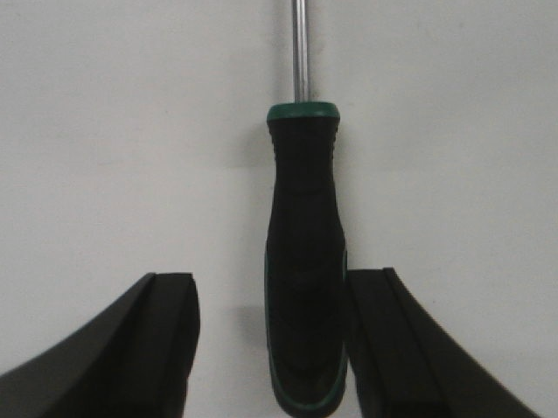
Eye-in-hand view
Is pixel (204,253) less than 90 millimeters away from where the picture was taken? Return a boolean.
False

Is pixel (107,244) less than 100 millimeters away from where the picture was taken? Return a boolean.
False

Is pixel (89,182) less than 370 millimeters away from where the picture was taken? Return a boolean.
True

Is pixel (414,237) less than 380 millimeters away from where the picture was taken? Return a boolean.
True

Is pixel (533,271) less than 83 millimeters away from where the picture was taken? Return a boolean.
False

Is pixel (131,228) less than 430 millimeters away from where the picture was taken? Return a boolean.
True

